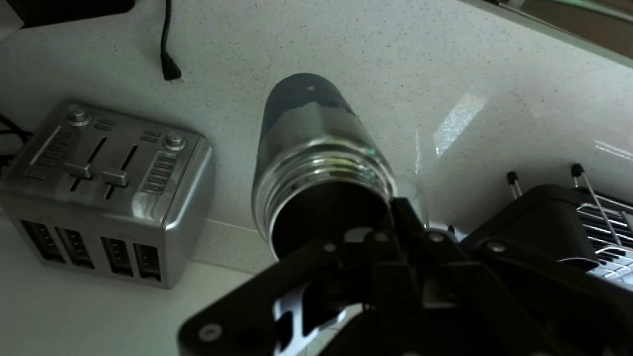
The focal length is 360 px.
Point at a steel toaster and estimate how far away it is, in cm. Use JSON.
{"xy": [99, 182], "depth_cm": 51.0}
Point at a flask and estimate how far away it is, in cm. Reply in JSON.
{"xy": [312, 123], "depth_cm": 17.3}
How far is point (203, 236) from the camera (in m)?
0.82
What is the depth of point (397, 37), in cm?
48.6
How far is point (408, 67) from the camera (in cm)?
51.8
